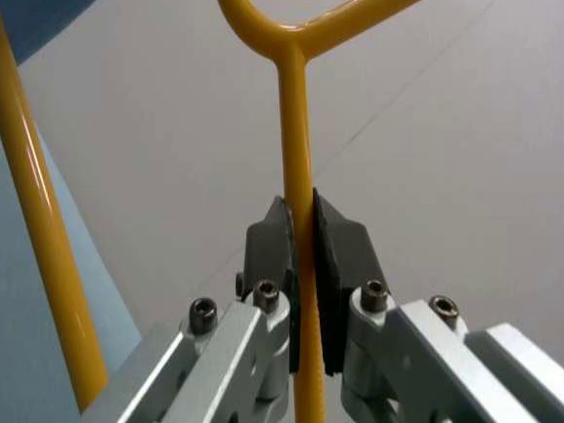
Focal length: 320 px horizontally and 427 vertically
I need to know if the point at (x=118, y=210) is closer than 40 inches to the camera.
yes
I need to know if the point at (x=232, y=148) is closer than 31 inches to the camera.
yes
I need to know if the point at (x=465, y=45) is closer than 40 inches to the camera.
yes
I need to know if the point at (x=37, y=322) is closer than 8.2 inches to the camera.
no
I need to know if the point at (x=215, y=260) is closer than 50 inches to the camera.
yes
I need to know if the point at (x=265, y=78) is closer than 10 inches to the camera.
no
